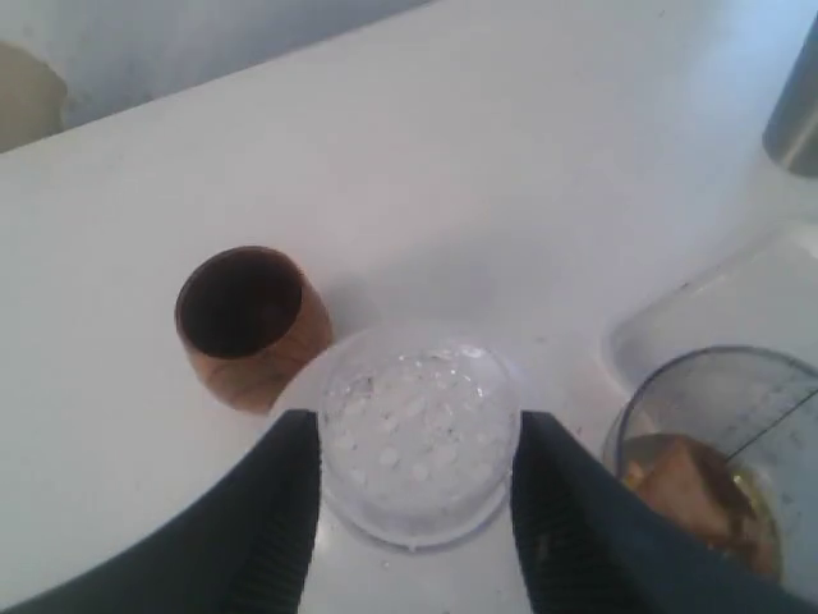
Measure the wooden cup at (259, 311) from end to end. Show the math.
True span ≈ 7.2 cm
Endpoints: (197, 374), (300, 271)
Span in pixels = √((300 − 197)² + (374 − 271)²) = 146 px
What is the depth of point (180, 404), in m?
0.377
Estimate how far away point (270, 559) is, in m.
0.082
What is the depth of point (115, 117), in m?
0.520
